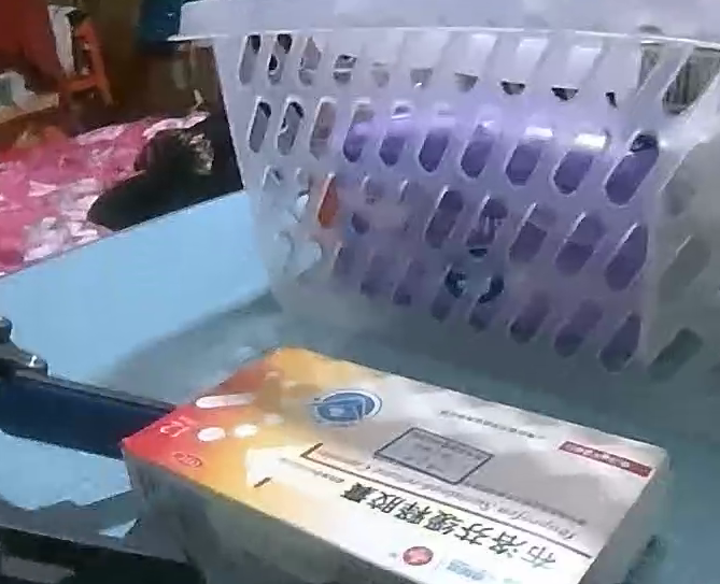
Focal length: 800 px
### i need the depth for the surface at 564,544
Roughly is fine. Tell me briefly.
Maybe 0.14 meters.

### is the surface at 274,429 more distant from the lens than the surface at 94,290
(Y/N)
N

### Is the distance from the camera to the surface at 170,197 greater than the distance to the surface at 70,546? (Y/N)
Y

